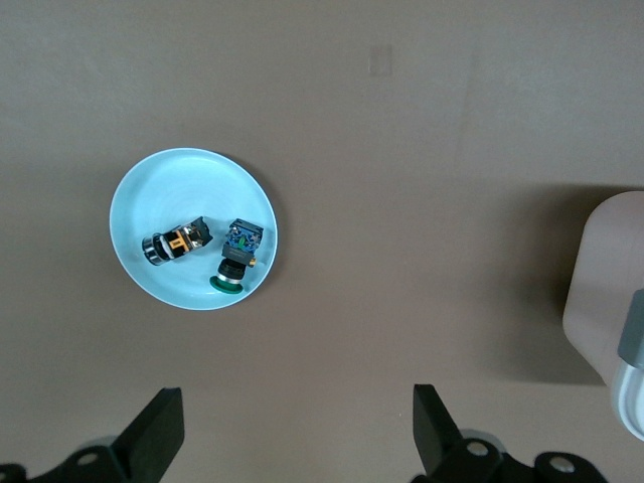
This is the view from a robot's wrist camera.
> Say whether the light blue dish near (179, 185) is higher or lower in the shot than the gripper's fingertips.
higher
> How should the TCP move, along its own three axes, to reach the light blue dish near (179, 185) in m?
0.152 m to the left, 0.105 m up, 0.278 m forward
